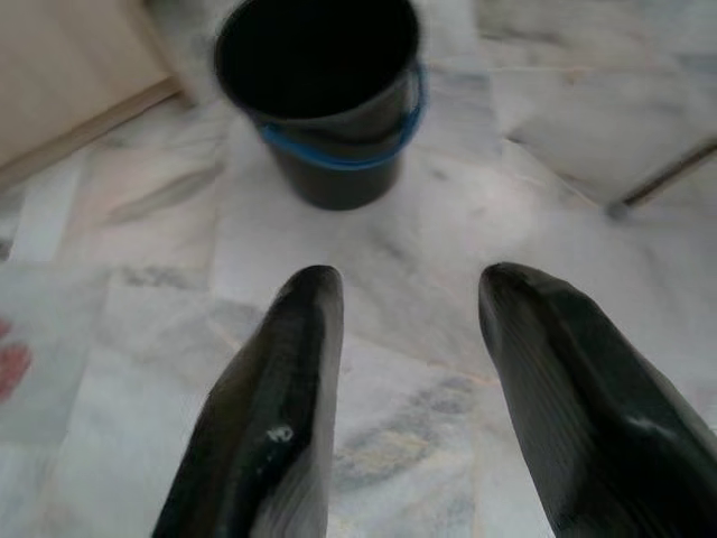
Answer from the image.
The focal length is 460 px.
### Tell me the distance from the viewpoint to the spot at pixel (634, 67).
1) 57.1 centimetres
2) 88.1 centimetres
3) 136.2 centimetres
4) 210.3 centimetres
2

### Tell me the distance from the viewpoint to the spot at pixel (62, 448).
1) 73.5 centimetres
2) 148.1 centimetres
1

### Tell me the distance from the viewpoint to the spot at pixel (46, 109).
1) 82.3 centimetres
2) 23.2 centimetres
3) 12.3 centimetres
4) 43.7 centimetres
1

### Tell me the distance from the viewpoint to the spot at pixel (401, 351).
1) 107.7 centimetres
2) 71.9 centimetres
2

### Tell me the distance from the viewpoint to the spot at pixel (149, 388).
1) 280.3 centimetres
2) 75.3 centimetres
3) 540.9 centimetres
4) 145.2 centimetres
2

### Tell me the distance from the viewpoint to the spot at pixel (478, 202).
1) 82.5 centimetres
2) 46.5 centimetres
1

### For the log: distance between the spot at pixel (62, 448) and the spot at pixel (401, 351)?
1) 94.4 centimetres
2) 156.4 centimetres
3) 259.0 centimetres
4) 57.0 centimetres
4

